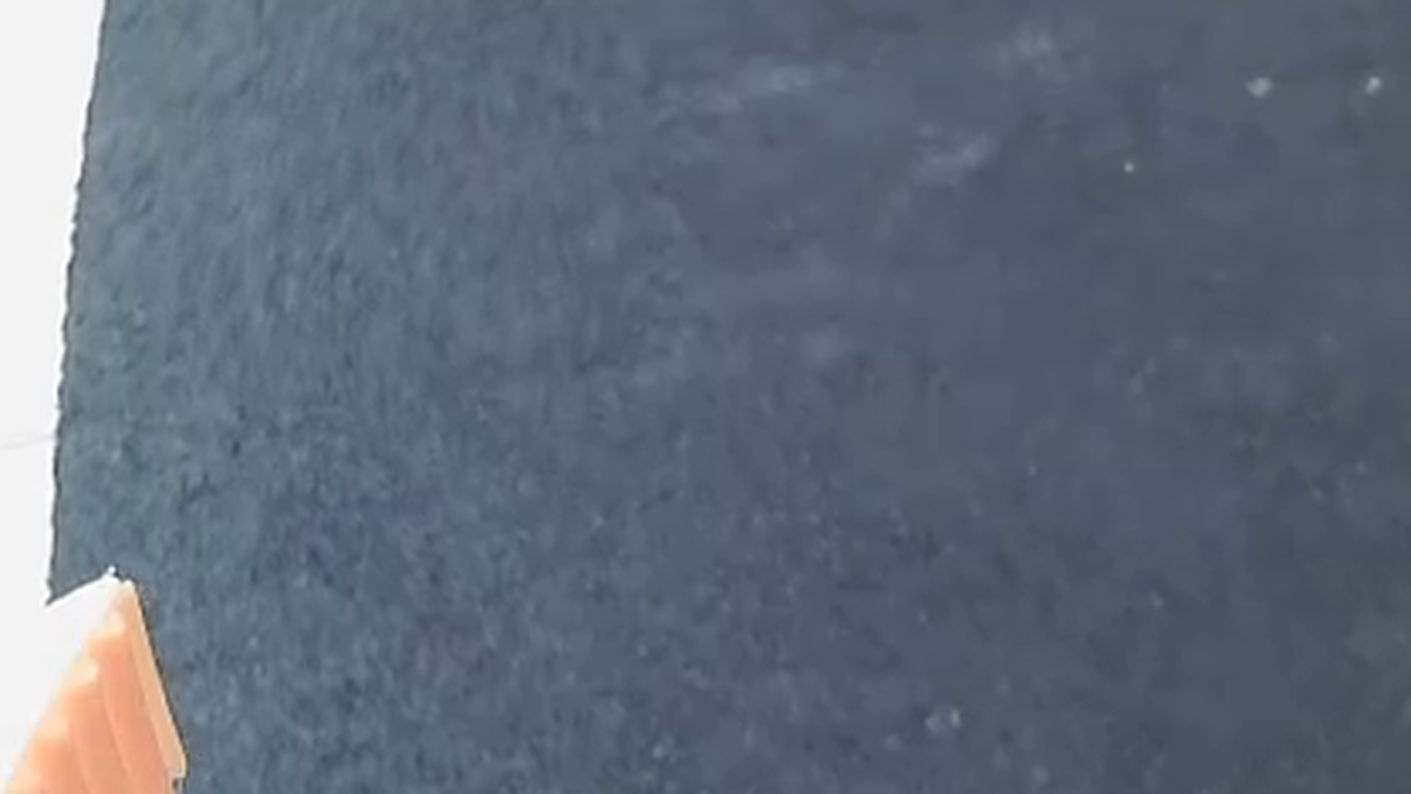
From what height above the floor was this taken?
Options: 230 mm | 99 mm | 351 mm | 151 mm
351 mm
